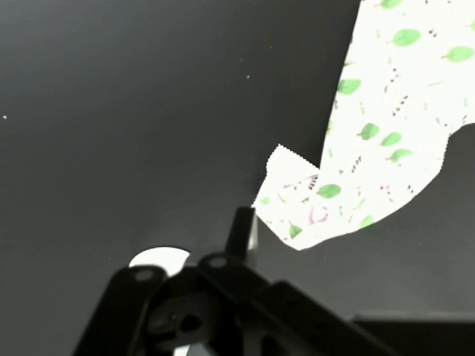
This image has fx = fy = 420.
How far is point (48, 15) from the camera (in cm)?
29.0
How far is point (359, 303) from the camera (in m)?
0.452
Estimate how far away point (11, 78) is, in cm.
31.5
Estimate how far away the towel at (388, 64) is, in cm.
31.0
